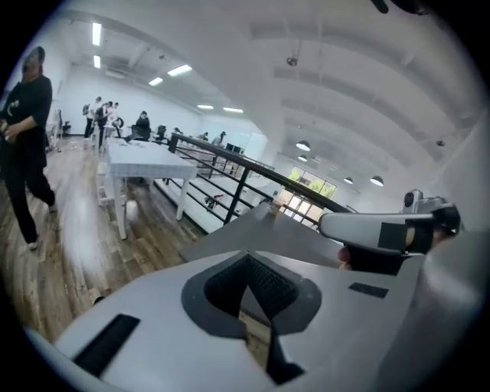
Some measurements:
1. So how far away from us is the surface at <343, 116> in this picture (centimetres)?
276.7 centimetres
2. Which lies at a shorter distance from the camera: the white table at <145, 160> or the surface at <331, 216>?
the surface at <331, 216>
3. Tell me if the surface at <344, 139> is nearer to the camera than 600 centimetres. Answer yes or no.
yes
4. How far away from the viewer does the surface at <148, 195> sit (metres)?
1.512 metres
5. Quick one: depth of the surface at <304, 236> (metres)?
0.694 metres
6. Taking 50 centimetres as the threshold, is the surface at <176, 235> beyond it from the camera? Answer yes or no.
yes
